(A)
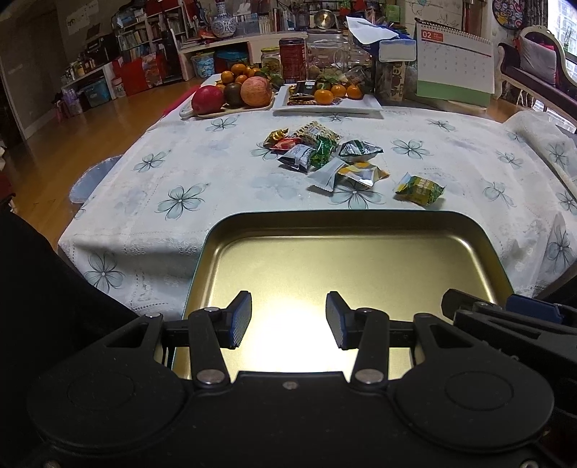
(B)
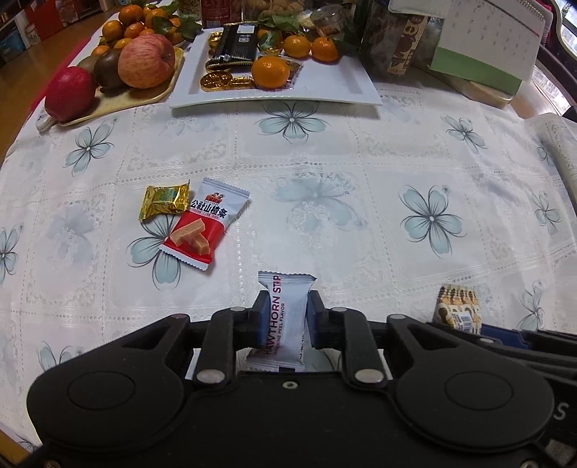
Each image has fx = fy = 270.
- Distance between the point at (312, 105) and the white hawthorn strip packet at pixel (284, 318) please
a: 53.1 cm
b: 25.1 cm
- b
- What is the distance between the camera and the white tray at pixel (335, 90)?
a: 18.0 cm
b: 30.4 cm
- b
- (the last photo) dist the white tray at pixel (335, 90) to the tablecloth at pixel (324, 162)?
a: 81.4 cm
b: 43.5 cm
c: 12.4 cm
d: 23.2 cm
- c
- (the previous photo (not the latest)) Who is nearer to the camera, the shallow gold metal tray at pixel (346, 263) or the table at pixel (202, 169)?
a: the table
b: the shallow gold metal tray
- b
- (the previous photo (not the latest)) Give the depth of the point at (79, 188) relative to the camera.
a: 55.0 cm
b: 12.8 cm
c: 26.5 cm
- a
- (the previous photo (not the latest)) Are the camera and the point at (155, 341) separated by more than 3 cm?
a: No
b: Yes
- b
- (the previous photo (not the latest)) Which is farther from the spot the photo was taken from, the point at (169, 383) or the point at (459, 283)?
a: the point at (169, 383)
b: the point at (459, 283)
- b
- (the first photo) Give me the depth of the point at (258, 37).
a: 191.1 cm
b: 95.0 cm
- a
